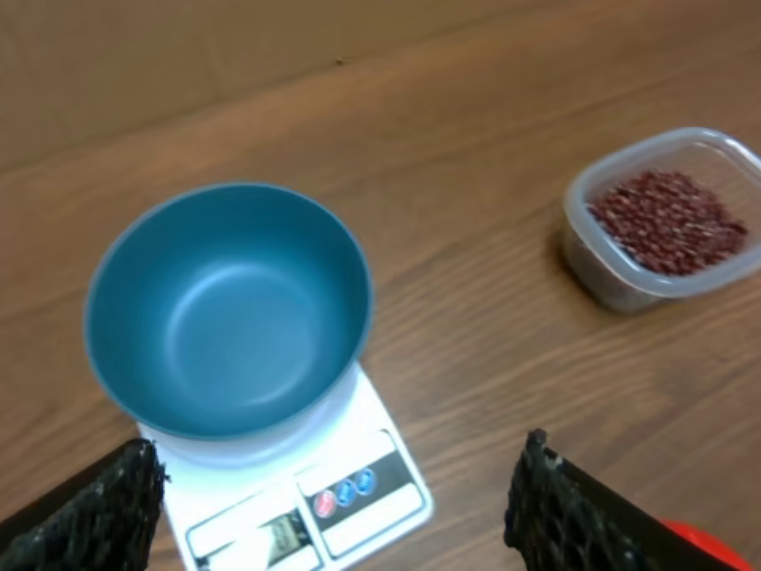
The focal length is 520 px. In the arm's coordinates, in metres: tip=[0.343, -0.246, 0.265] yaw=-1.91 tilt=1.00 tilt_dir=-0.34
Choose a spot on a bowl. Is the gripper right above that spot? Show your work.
Bowl: at (229, 310)
Where the gripper would land: (337, 560)
Offset right in the picture ≈ -0.081 m
Offset up in the picture ≈ 0.156 m
Picture right, in the arm's axes = (cos(yaw), sin(yaw)) = (cos(-1.91), sin(-1.91)) = (-0.333, -0.943)
Picture up, in the arm's axes = (-sin(yaw), cos(yaw)) = (0.943, -0.333)
Move = offset right × picture right + offset up × picture up = -0.081 × (-0.333, -0.943) + 0.156 × (0.943, -0.333) = (0.174, 0.024) m
Goal = tip + move = (0.343, -0.246) + (0.174, 0.024) = (0.517, -0.222) m
Distance to move = √(0.174² + 0.024²) = 0.176 m
Lined up (within 0.02 m)? 0.176 ≥ 0.02, so no
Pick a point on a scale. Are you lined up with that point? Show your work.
Scale: at (373, 432)
Where the gripper would land: (337, 560)
Offset right in the picture ≈ 0.022 m
Offset up in the picture ≈ 0.075 m
Picture right, in the arm's axes = (cos(yaw), sin(yaw)) = (cos(-1.91), sin(-1.91)) = (-0.333, -0.943)
Picture up, in the arm's axes = (-sin(yaw), cos(yaw)) = (0.943, -0.333)
Move = offset right × picture right + offset up × picture up = 0.022 × (-0.333, -0.943) + 0.075 × (0.943, -0.333) = (0.063, -0.046) m
Goal = tip + move = (0.343, -0.246) + (0.063, -0.046) = (0.406, -0.292) m
Distance to move = √(0.063² + (-0.046)²) = 0.078 m
Lined up (within 0.02 m)? 0.078 ≥ 0.02, so no
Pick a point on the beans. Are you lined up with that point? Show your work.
Beans: at (668, 219)
Where the gripper would land: (337, 560)
Offset right in the picture ≈ 0.252 m
Offset up in the picture ≈ 0.233 m
Picture right, in the arm's axes = (cos(yaw), sin(yaw)) = (cos(-1.91), sin(-1.91)) = (-0.333, -0.943)
Picture up, in the arm's axes = (-sin(yaw), cos(yaw)) = (0.943, -0.333)
Move = offset right × picture right + offset up × picture up = 0.252 × (-0.333, -0.943) + 0.233 × (0.943, -0.333) = (0.136, -0.315) m
Goal = tip + move = (0.343, -0.246) + (0.136, -0.315) = (0.479, -0.561) m
Distance to move = √(0.136² + (-0.315)²) = 0.343 m
Lined up (within 0.02 m)? 0.343 ≥ 0.02, so no
